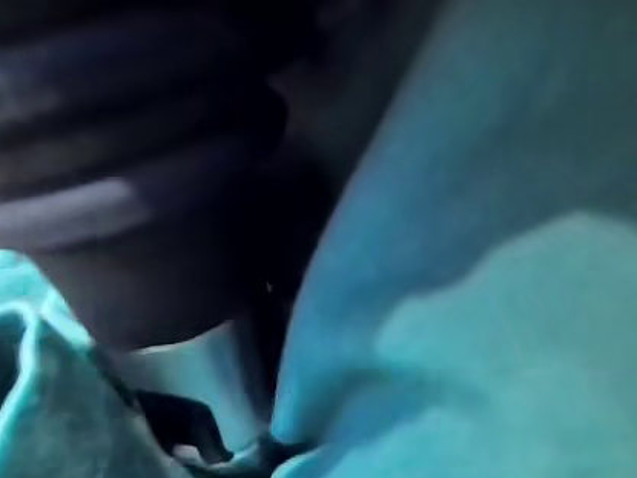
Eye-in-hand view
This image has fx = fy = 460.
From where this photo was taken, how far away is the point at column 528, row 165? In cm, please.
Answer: 7.8
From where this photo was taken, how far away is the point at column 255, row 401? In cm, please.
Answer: 8.1
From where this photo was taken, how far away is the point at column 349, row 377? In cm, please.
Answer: 8.0
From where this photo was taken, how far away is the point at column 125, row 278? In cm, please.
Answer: 7.3
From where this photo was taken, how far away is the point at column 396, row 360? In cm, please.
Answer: 7.9
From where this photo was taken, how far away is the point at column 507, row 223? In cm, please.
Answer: 8.0
